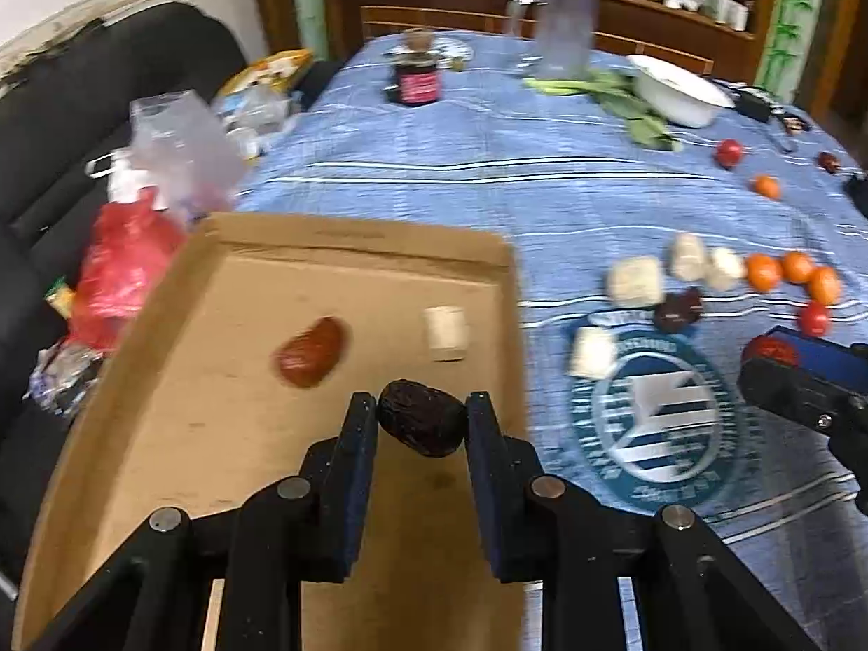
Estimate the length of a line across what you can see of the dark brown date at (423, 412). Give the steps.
Actual size: about 1.9 cm
Edge pixels: (408, 447), (435, 388)
Apparent size = sqrt((435 - 408)^2 + (447 - 388)^2) = 65 px
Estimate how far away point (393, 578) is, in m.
0.16
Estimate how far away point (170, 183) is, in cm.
62.4
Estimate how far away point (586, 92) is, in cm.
48.8
